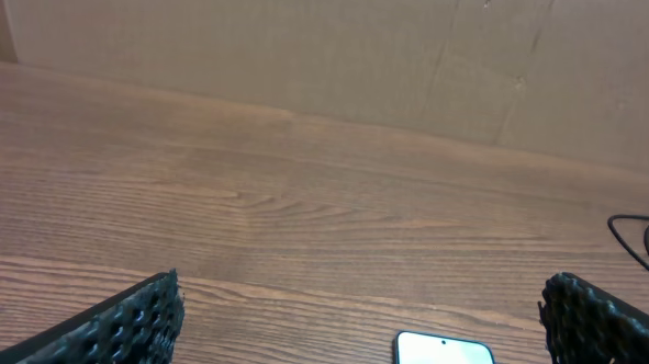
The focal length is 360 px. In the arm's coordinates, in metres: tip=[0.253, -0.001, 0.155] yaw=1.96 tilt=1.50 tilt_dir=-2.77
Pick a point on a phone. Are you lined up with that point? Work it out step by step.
Phone: pixel (421, 348)
Spot straight below the gripper: below the image
Offset right in the image ≈ 0.086 m
Offset up in the image ≈ 0.097 m
Image right, in the arm's axes = (cos(yaw), sin(yaw)) = (cos(1.96), sin(1.96)) = (-0.379, 0.925)
Image up, in the arm's axes = (-sin(yaw), cos(yaw)) = (-0.925, -0.379)
Move = offset right · image right + offset up · image up = 0.086 · (-0.379, 0.925) + 0.097 · (-0.925, -0.379) = (-0.122, 0.043) m
New position = tip + move = (0.253, -0.001) + (-0.122, 0.043) = (0.131, 0.042) m
Length of the move = √((-0.122)² + 0.043²) = 0.129 m
Lined up (within 0.02 m)? 0.129 ≥ 0.02, so no
